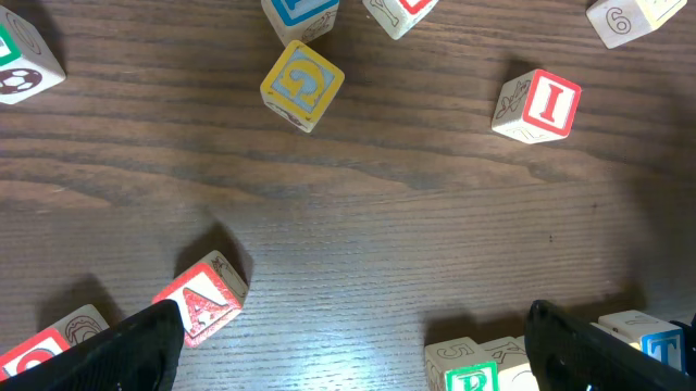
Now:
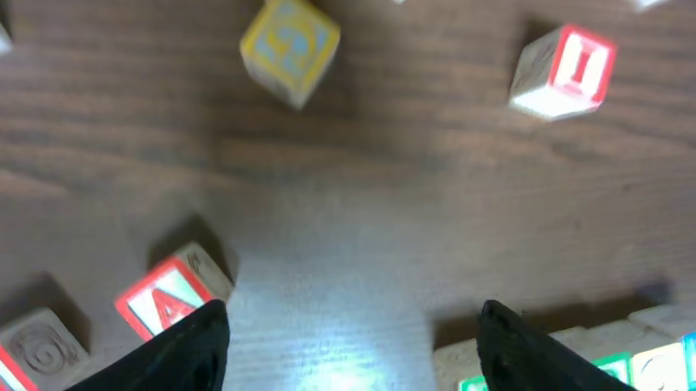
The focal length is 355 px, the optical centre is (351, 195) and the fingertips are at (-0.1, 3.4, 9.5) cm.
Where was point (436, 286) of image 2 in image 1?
[426, 290]
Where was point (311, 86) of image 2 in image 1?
[318, 118]
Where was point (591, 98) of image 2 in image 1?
[559, 130]
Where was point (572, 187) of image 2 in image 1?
[546, 205]
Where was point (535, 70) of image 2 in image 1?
[513, 104]
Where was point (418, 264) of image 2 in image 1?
[410, 270]
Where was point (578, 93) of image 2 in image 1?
[548, 127]
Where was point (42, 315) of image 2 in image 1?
[87, 310]
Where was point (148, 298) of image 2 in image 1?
[179, 296]
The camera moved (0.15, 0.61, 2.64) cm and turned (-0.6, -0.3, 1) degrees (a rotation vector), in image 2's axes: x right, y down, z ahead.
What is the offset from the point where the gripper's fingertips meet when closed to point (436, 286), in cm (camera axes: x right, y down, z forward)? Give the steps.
Same point in image 1: (426, 290)
Lens distortion: small
Corrected for the turn = (426, 290) rotated by (0.6, 0.3, -1) degrees = (429, 285)
Shift in x = 429 - 436 = -7 px, too small to triangulate
Depth ≈ 18.7 cm
Right of the camera = (x - centre x) · depth / focal length = (436 - 351) · 18.7 / 355 = 4.5 cm
Down from the camera = (y - centre y) · depth / focal length = (286 - 195) · 18.7 / 355 = 4.8 cm
Offset = (right, down, depth) - fingertips = (4.5, 4.8, 18.7) - (-0.1, 3.4, 9.5) = (4.6, 1.4, 9.2) cm
Would the fingertips close on that exact spot? no
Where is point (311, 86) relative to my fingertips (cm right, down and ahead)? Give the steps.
Same point in image 1: (318, 118)
Lens distortion: small
Corrected for the turn = (318, 118) rotated by (0.6, 0.3, -1) degrees = (318, 115)
Shift in y = 115 - 86 = 29 px
Pixels from centre = 115 - 195 = -80 px
Depth = (focal length · move down - pixels from centre · move ahead) / shift = (355 · 0.61 - (-80) · 2.64) / 29 = (216.55 - (-211.2)) / 29 = 427.75 / 29 = 14.8 cm
Right of the camera = (x - centre x) · depth / focal length = (311 - 351) · 14.8 / 355 = -1.7 cm
Down from the camera = (y - centre y) · depth / focal length = (86 - 195) · 14.8 / 355 = -4.5 cm
Offset = (right, down, depth) - fingertips = (-1.7, -4.5, 14.8) - (-0.1, 3.4, 9.5) = (-1.6, -7.9, 5.3) cm
Would the fingertips close on that exact spot? no
